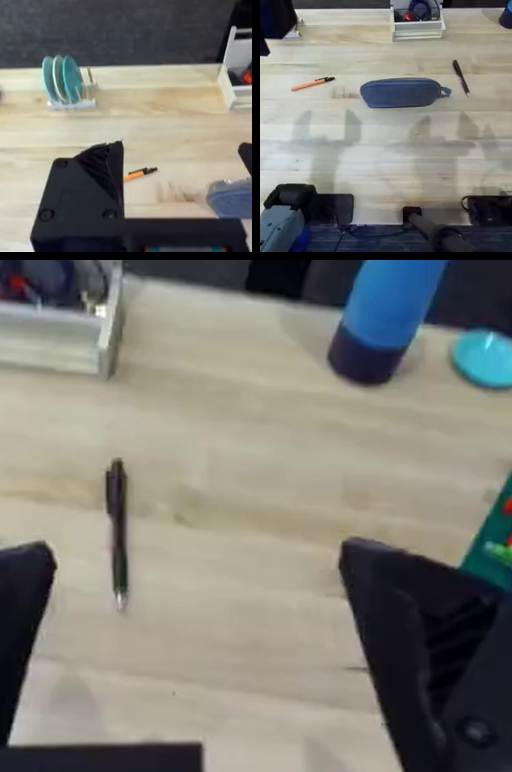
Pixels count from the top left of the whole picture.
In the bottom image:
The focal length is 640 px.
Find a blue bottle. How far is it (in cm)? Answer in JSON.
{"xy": [396, 285], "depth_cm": 56.3}
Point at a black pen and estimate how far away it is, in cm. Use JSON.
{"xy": [118, 533], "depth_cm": 53.3}
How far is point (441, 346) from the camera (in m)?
0.710
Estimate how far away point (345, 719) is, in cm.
48.0
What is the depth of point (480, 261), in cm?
222.1
